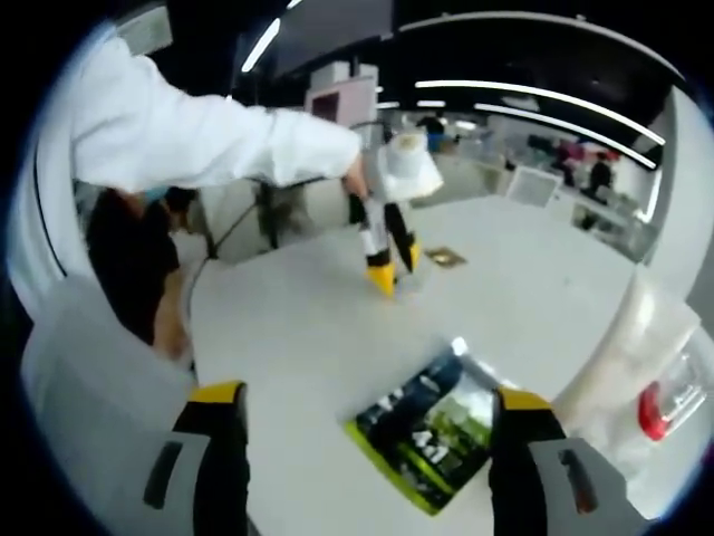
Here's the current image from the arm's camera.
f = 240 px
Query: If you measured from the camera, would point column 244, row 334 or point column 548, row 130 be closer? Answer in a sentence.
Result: That's point column 244, row 334.
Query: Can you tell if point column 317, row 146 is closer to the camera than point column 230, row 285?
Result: yes
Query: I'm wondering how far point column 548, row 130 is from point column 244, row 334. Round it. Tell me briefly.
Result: Estimated: 4.11 m.
